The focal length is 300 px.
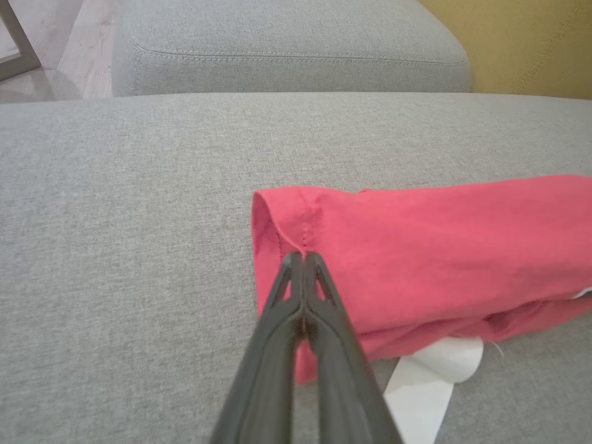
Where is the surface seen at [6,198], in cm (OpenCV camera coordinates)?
(-15.7, -1.3, 16.1)

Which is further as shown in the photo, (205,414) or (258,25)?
(258,25)

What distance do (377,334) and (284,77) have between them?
0.378m

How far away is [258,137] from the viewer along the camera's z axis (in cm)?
21.9

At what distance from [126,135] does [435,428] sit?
242 millimetres

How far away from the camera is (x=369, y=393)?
0.057 meters

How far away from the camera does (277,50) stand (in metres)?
0.396

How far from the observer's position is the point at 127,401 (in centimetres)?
10.8

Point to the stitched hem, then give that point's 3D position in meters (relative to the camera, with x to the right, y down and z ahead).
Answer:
(306, 222), at (0.004, 0.000, 0.121)

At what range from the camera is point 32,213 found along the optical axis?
15.5cm

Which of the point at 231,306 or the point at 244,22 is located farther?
the point at 244,22

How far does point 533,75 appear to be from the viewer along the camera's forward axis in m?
0.477

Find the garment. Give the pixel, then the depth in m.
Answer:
(462, 246), 0.118 m

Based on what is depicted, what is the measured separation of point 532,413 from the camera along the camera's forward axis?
12.1cm

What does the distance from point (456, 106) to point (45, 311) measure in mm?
356

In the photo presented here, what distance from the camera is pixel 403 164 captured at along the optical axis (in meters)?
0.215

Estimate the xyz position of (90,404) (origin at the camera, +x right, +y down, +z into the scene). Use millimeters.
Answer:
(-76, 67, 106)

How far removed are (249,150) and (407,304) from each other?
14.5cm

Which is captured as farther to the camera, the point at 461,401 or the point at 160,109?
the point at 160,109
